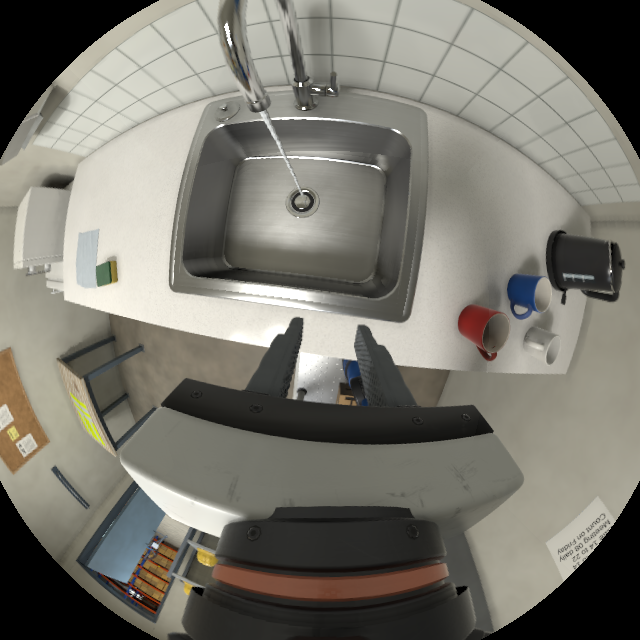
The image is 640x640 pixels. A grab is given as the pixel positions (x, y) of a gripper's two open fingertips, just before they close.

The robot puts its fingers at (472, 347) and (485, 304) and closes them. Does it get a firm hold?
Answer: Yes

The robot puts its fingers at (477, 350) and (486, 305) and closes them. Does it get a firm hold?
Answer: Yes

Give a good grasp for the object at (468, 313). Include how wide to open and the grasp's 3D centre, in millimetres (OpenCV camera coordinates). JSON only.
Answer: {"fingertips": [[478, 349], [495, 307]], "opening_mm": 90, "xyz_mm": [325, 18, 332]}

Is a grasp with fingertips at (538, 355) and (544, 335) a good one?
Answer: No

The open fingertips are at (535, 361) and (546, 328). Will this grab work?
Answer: Yes

